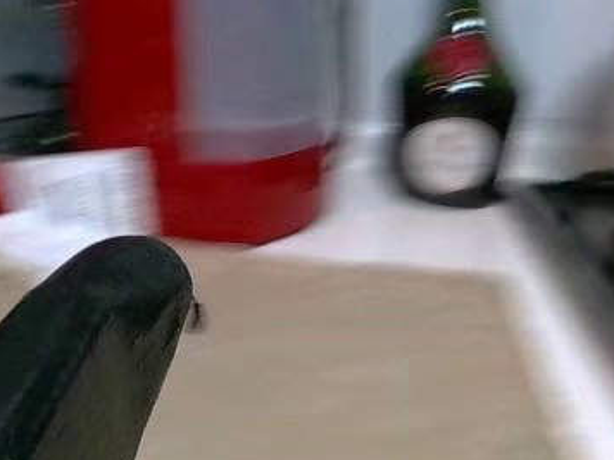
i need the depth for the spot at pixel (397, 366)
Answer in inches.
10.6 inches
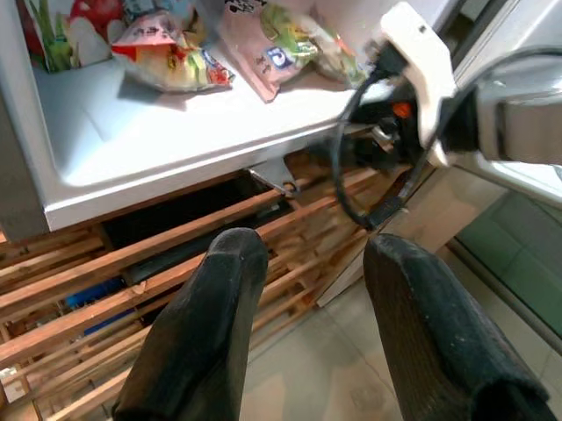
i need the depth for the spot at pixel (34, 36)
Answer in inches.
9.5 inches
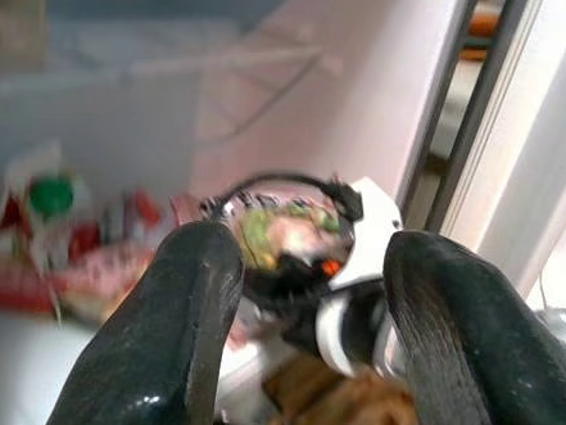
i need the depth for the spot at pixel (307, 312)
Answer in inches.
11.0 inches
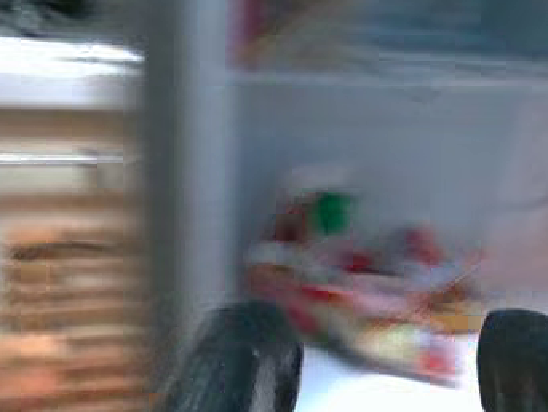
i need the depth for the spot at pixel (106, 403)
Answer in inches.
16.2 inches
